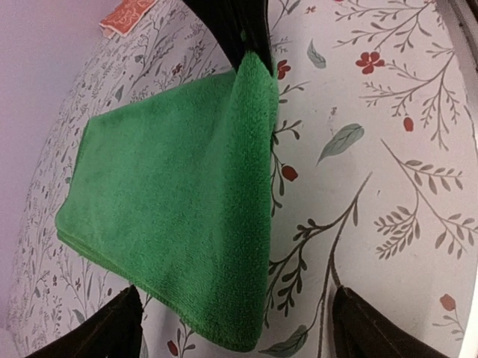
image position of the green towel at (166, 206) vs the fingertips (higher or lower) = higher
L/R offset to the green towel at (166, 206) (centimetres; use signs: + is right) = -5
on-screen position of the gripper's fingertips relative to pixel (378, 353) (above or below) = above
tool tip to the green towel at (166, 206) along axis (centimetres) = 7
